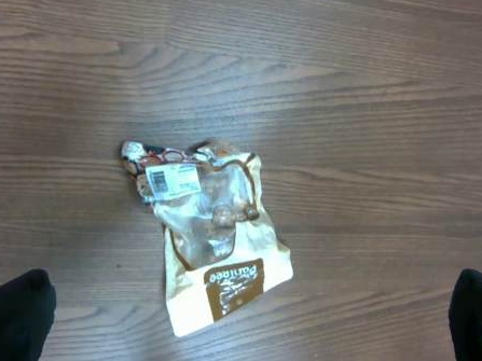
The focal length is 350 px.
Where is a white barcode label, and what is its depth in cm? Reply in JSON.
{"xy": [171, 178], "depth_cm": 34.8}
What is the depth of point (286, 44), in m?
0.408
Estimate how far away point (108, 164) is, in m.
0.371
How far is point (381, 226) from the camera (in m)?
0.462
